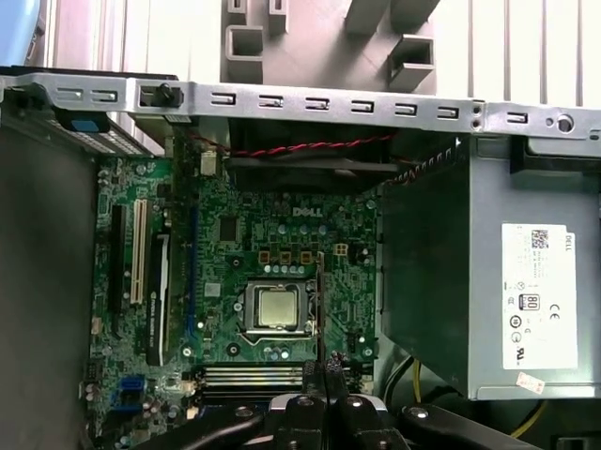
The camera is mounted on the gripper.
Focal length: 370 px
Compare the depth of the power supply seen at (441, 282) and the processor seen at (273, 307); which is closer to the camera?
=> power supply
Quick one: the surface at (21, 149) or the surface at (60, 151), which is farther out from the camera?
=> surface at (60, 151)
Give me the range from the camera to the surface at (530, 367). Give it in centimeters. A rough figure will do. Leave out the unit.
=> 20
what is distance of the surface at (525, 28) to the camera
Give it in centimeters. A rough figure will do. Leave out the unit.
=> 37
Determine whether the surface at (598, 197) is positioned at a distance of less than 35 cm from the camera. (Y/N)
=> Y
From the camera, how far is the surface at (279, 81), in centimeters? A rough figure will do. Leave out the unit.
=> 34
camera to the surface at (390, 122) distance pls
Give it in centimeters. A rough figure will do. Leave out the unit.
=> 18
